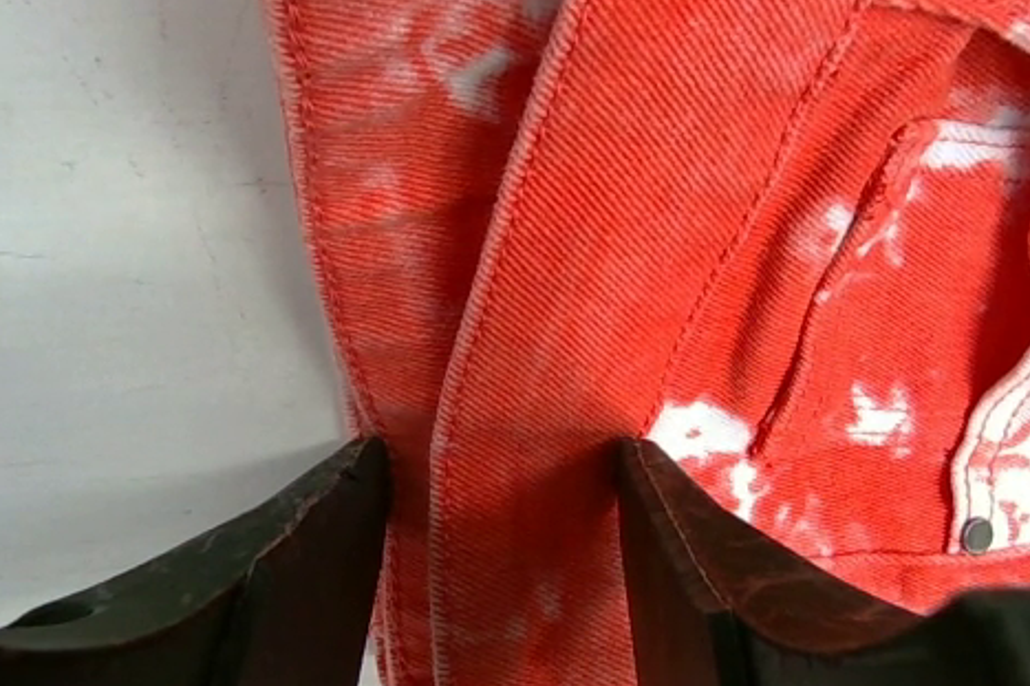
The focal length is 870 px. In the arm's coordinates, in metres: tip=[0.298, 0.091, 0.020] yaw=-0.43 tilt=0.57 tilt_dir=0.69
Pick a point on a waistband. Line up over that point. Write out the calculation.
Waistband: pixel (503, 331)
Where the gripper would land: (497, 459)
Offset right in the image ≈ -0.001 m
Offset up in the image ≈ 0.029 m
Image right, in the arm's axes = (cos(yaw), sin(yaw)) = (cos(-0.43), sin(-0.43)) = (0.909, -0.417)
Image up, in the arm's axes = (-sin(yaw), cos(yaw)) = (0.417, 0.909)
Move = offset right × image right + offset up × image up = -0.001 × (0.909, -0.417) + 0.029 × (0.417, 0.909) = (0.011, 0.027) m
Target = tip + move = (0.298, 0.091) + (0.011, 0.027) = (0.309, 0.118) m
Length of the move = √(0.011² + 0.027²) = 0.029 m
Already lined up (within 0.02 m)? 0.029 ≥ 0.02, so no
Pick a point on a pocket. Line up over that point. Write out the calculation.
Pocket: pixel (898, 265)
Where the gripper would land: (497, 459)
Offset right in the image ≈ 0.070 m
Offset up in the image ≈ 0.031 m
Image right, in the arm's axes = (cos(yaw), sin(yaw)) = (cos(-0.43), sin(-0.43)) = (0.909, -0.417)
Image up, in the arm's axes = (-sin(yaw), cos(yaw)) = (0.417, 0.909)
Move = offset right × image right + offset up × image up = 0.070 × (0.909, -0.417) + 0.031 × (0.417, 0.909) = (0.077, -0.001) m
Target = tip + move = (0.298, 0.091) + (0.077, -0.001) = (0.375, 0.090) m
Length of the move = √(0.077² + (-0.001)²) = 0.077 m
Already lined up (within 0.02 m)? 0.077 ≥ 0.02, so no
